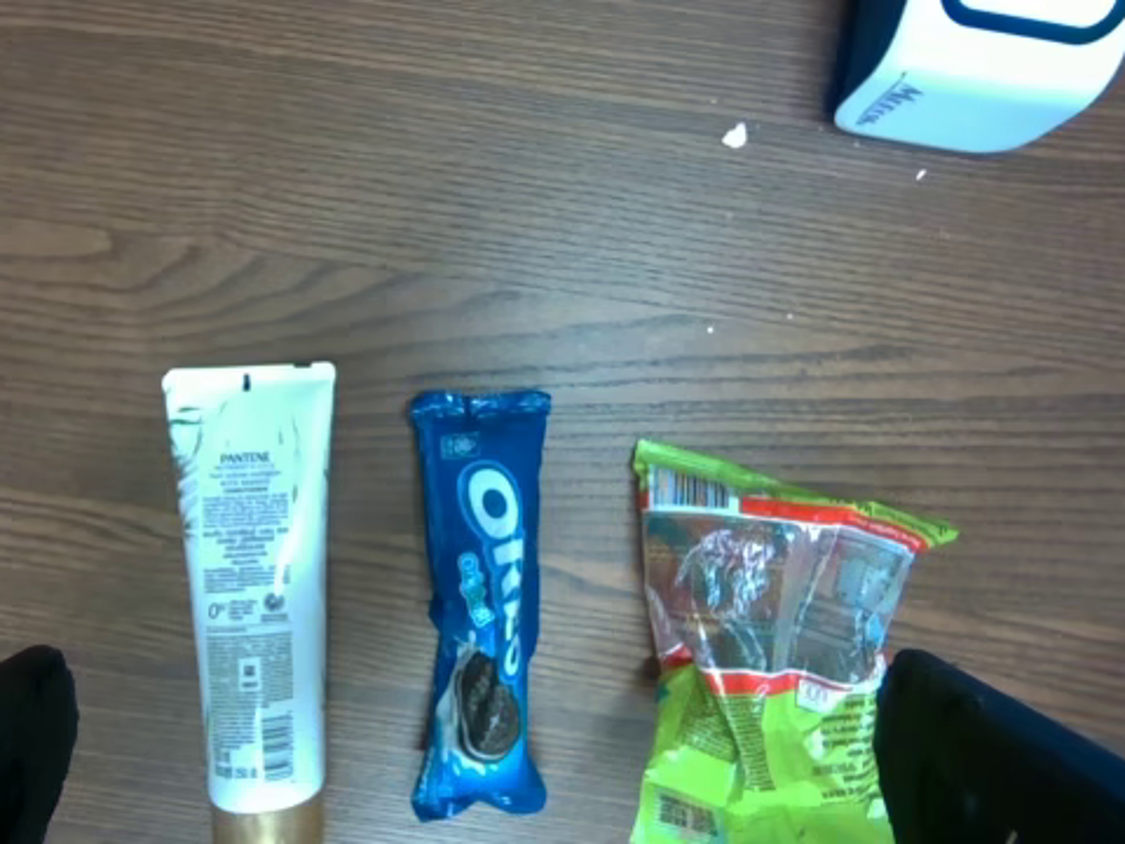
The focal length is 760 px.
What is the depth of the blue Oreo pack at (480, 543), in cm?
33.0
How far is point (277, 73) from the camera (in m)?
0.345
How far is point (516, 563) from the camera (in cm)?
32.0
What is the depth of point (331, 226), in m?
0.349
